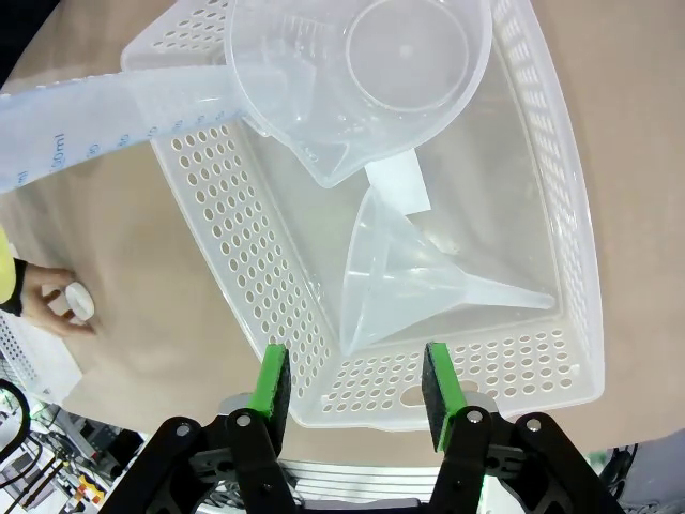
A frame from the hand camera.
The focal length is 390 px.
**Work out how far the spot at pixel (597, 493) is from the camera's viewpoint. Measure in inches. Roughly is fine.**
3 in

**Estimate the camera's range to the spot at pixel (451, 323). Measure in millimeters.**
286 mm

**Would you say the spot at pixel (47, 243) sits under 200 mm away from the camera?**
nope

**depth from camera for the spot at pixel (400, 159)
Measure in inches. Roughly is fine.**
10 in

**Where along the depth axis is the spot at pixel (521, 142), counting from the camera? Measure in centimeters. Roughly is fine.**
22 cm

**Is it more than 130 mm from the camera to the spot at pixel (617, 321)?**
yep

